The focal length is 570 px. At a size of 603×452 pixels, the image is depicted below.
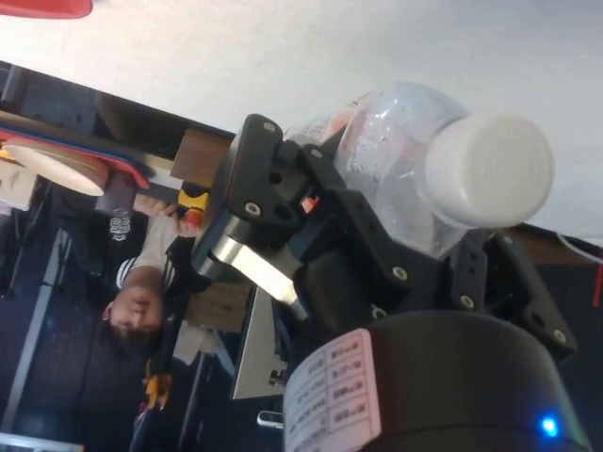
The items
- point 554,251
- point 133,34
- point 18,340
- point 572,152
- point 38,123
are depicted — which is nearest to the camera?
point 133,34

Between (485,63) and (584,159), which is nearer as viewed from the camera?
(485,63)

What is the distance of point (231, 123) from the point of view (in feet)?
2.154

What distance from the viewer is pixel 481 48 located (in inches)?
15.05

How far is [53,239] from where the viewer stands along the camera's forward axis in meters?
4.112

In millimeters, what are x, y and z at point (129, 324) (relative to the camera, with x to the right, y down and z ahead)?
(-544, 277, 1805)

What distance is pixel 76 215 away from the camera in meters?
1.763

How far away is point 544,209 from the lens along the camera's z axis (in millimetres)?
716

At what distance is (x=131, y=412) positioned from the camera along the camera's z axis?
418.9 centimetres

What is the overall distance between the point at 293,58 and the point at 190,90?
161 mm

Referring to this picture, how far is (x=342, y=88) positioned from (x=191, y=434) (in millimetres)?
3431

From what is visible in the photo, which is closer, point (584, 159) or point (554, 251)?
point (584, 159)

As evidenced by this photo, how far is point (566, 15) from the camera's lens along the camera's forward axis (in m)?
0.327

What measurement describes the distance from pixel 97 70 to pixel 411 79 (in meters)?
0.326

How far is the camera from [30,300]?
407.2 centimetres

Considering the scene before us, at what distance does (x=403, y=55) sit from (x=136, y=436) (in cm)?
370.5

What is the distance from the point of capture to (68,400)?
4.104 m

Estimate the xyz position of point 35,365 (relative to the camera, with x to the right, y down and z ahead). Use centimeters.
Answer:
(-188.2, 91.1, 406.2)

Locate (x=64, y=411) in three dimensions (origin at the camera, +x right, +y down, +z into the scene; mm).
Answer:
(-1691, 1246, 4097)

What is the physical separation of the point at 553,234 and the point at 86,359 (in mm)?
3785

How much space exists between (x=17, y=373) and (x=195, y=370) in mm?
1425

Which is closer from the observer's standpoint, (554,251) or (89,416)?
(554,251)

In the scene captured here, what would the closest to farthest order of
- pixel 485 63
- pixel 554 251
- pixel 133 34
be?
pixel 485 63
pixel 133 34
pixel 554 251
